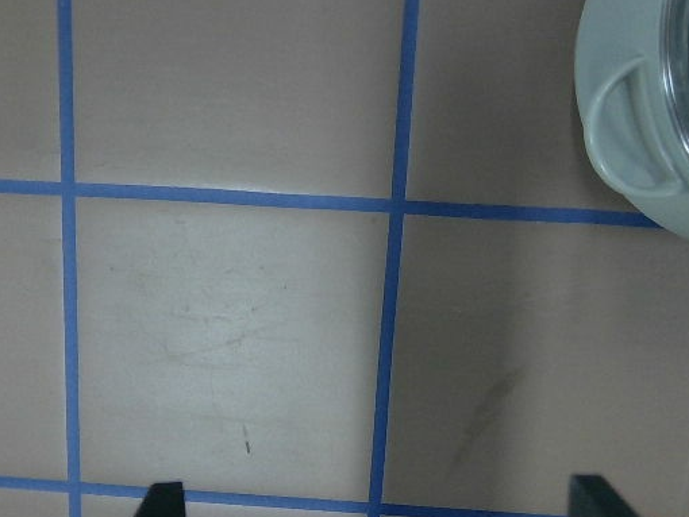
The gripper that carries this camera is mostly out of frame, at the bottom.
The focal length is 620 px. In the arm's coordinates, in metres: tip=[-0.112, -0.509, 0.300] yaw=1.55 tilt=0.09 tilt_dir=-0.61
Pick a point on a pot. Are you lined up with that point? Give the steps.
Pot: pixel (624, 146)
Going straight down, the gripper lands at: (360, 274)
Error right in the picture ≈ 0.143 m
Error up in the picture ≈ 0.089 m
Picture right, in the arm's axes = (cos(yaw), sin(yaw)) = (cos(1.55), sin(1.55)) = (0.021, 1.000)
Picture up, in the arm's axes = (-sin(yaw), cos(yaw)) = (-1.000, 0.021)
Move = error right * picture right + error up * picture up = 0.143 * (0.021, 1.000) + 0.089 * (-1.000, 0.021) = (-0.086, 0.145) m
Target = tip + move = (-0.112, -0.509) + (-0.086, 0.145) = (-0.198, -0.364) m
Distance to move = sqrt((-0.086)^2 + 0.145^2) = 0.169 m
Lined up (within 0.02 m)? 0.169 >= 0.02, so no
